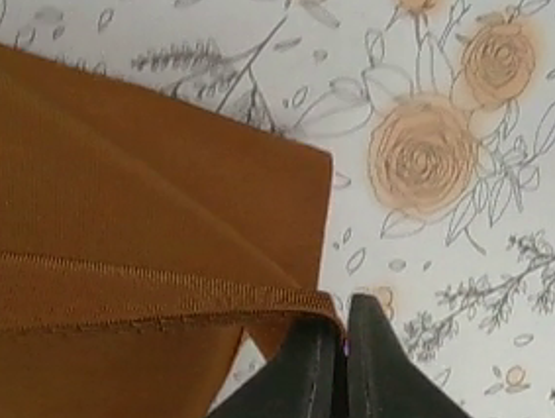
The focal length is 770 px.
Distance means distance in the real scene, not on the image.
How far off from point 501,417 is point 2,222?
7.36 inches

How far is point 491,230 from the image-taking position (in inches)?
10.33

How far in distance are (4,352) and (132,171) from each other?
2.35 inches

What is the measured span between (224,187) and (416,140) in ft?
0.217

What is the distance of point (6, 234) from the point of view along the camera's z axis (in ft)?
0.654

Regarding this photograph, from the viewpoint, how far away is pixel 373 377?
0.100m

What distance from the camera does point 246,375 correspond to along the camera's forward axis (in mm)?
247

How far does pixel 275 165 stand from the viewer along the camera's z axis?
0.756ft

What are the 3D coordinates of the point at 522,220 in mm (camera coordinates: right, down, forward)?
(86, 4, 265)

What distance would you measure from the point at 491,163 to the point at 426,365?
0.074 m

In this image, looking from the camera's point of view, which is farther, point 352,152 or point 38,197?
point 352,152

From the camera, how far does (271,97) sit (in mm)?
232

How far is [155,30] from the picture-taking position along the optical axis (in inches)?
8.64

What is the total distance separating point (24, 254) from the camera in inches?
7.83

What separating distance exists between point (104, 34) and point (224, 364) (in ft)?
0.335

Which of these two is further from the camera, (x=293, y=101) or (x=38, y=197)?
(x=293, y=101)

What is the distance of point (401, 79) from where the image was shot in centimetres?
24.2

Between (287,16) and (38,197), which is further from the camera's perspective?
(287,16)

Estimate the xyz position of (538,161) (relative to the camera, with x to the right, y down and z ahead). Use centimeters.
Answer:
(9.1, -1.6, 26.2)

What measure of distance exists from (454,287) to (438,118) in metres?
0.059

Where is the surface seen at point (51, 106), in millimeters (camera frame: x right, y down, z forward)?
(-58, -26, 207)
